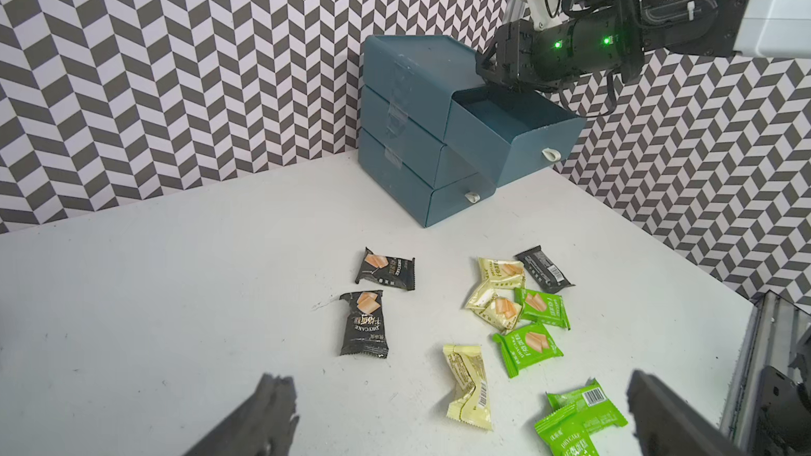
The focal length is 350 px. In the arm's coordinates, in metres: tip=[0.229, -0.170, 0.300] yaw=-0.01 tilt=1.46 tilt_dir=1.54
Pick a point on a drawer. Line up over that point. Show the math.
Drawer: pixel (426, 156)
Going straight down, the gripper lands: below the picture
Gap right in the picture ≈ 0.015 m
Gap up in the picture ≈ 0.400 m
Picture right, in the arm's axes = (cos(yaw), sin(yaw)) = (cos(-0.01), sin(-0.01)) = (1.000, -0.010)
Picture up, in the arm's axes = (-sin(yaw), cos(yaw)) = (0.010, 1.000)
Move = gap right × picture right + gap up × picture up = 0.015 × (1.000, -0.010) + 0.400 × (0.010, 1.000) = (0.019, 0.400) m
Goal = tip + move = (0.229, -0.170) + (0.019, 0.400) = (0.248, 0.230) m
Distance to move = √(0.019² + 0.400²) = 0.400 m
Lined up already (within 0.02 m)? 0.400 ≥ 0.02, so no
